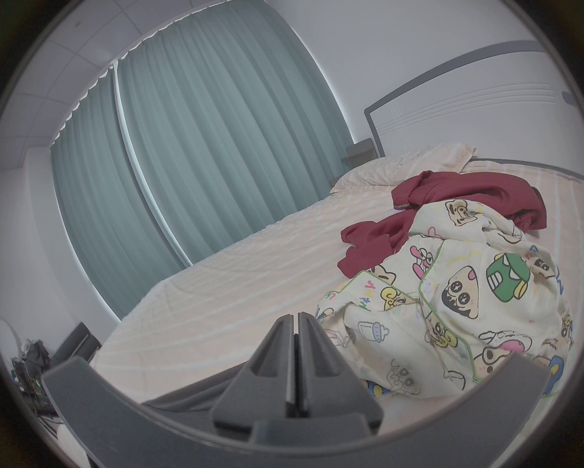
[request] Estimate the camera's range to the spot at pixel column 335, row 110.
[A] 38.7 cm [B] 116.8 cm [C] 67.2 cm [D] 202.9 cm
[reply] [B]
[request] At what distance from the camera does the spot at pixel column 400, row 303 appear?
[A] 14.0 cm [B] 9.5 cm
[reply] [A]
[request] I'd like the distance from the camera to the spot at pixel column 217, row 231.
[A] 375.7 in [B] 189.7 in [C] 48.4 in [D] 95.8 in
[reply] [C]
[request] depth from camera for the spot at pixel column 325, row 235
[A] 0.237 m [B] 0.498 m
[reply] [B]
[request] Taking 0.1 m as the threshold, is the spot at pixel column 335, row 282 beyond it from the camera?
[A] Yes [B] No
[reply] [A]
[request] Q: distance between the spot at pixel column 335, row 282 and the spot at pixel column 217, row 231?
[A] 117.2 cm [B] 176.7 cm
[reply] [A]
